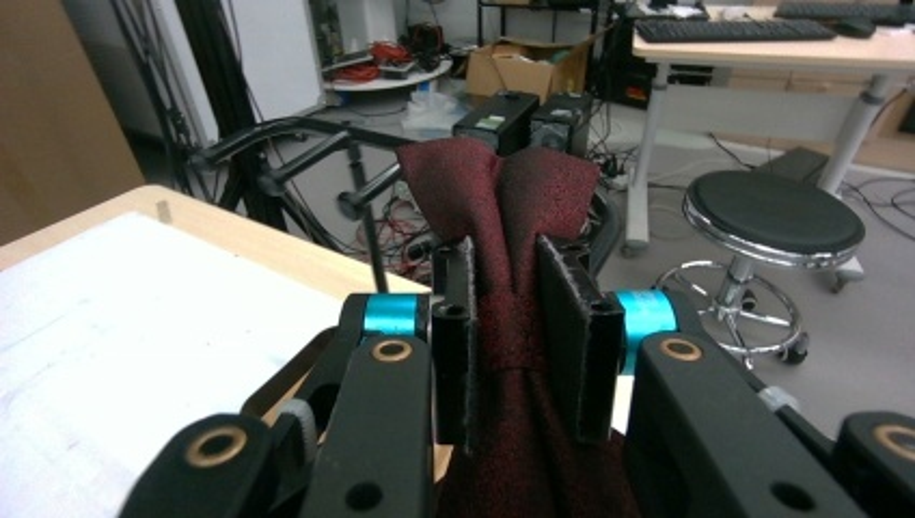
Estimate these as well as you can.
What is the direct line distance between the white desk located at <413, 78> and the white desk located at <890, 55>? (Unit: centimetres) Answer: My estimate is 218.5 cm.
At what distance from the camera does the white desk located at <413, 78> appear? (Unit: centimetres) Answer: About 272.2 cm.
